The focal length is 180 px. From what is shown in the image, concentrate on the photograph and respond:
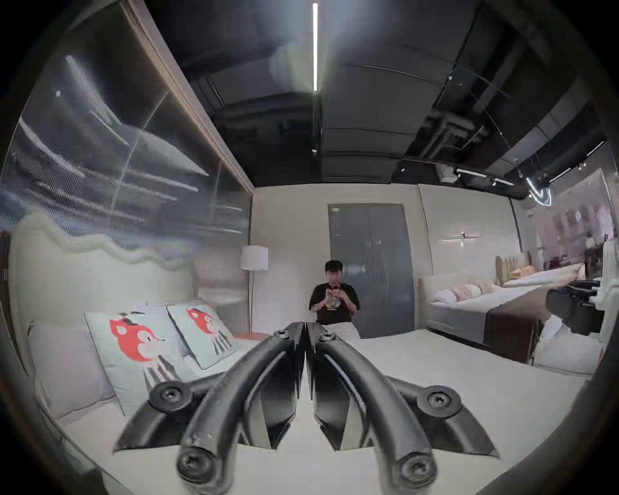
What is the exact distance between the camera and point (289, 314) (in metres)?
2.787

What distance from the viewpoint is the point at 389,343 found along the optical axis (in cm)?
108.3

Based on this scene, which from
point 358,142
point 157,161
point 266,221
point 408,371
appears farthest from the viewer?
point 266,221

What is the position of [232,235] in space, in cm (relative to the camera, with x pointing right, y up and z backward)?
(-109.7, 16.5, -246.5)

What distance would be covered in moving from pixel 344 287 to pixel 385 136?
6.716ft

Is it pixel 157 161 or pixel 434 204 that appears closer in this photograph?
pixel 157 161

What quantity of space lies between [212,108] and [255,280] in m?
2.739

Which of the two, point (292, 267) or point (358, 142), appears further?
point (292, 267)

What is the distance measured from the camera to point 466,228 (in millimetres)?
2955

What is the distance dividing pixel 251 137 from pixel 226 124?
0.676 metres

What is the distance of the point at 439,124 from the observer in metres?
2.228

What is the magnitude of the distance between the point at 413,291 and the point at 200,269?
3.192 metres

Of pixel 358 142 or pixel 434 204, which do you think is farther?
pixel 434 204

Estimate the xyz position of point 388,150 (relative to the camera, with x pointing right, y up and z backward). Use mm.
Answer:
(1174, 1446, -2352)

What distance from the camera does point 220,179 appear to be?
2.096 metres

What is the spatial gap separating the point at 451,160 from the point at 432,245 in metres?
2.323

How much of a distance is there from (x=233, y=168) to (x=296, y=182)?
127.9 cm

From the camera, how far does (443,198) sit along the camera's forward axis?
3123 millimetres

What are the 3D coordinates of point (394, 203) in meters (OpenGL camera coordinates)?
(1.579, 0.818, -3.162)

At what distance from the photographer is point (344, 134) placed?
208.5 centimetres

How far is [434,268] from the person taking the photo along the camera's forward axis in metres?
2.872

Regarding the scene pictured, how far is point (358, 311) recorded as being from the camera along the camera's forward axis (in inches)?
111.14

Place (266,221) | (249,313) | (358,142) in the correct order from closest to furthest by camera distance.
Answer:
(358,142) < (249,313) < (266,221)
